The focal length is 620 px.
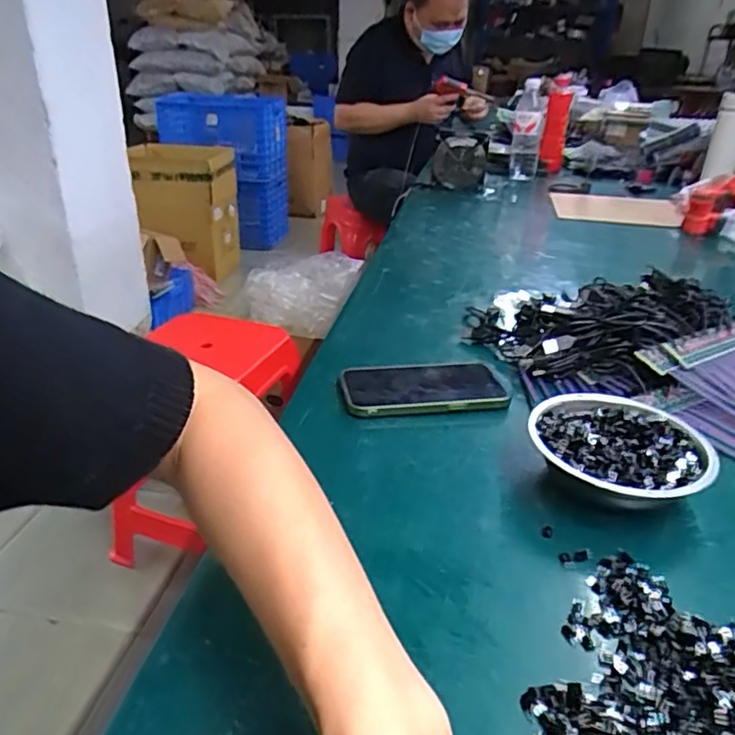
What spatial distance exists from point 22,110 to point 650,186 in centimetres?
171.8

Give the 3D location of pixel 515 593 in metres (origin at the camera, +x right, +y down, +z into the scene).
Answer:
(0.089, 0.136, 0.370)

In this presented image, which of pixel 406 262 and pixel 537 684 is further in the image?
pixel 406 262

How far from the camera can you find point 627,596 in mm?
365

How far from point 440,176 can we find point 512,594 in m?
1.30

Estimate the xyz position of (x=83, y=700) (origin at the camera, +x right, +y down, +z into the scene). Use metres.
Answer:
(-0.520, 0.608, 1.126)

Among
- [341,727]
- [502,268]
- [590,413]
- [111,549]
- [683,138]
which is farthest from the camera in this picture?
[683,138]

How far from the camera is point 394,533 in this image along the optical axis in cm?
40.8

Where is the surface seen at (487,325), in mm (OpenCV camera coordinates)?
(139, -48, 713)

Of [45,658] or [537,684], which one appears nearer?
[537,684]

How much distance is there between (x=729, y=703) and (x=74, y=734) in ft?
3.79

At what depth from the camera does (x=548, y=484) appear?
0.45 m

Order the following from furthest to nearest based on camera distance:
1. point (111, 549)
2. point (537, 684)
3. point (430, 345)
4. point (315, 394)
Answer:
1. point (111, 549)
2. point (430, 345)
3. point (315, 394)
4. point (537, 684)

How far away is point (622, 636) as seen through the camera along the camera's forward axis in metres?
0.34

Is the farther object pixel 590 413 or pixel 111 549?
pixel 111 549

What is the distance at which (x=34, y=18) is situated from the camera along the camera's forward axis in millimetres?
2097

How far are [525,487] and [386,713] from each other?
0.871ft

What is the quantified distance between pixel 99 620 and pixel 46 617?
0.367ft

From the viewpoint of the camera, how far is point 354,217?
2609 millimetres

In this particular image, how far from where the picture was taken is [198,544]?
1225 mm

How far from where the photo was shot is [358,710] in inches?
8.61

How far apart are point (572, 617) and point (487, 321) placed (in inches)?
16.80

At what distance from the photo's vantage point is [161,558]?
1377mm
